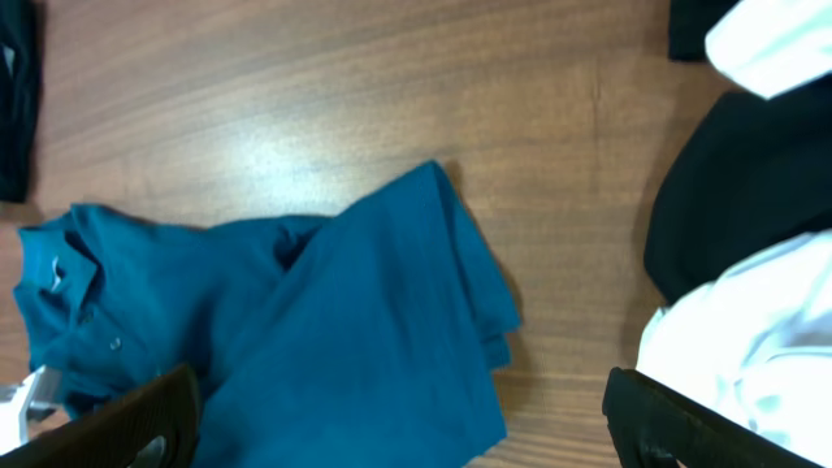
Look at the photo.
From the wrist camera view, how far is the dark garment near (x=336, y=319) from the fingertips?

24.6 cm from the fingertips.

How far is the black garment near (x=744, y=196) beyond where the jaws currently end, along the gripper axis?

14.6 cm.

Looking at the image, is the black garment near (x=744, y=196) situated on the gripper's left or right?

My answer: right.

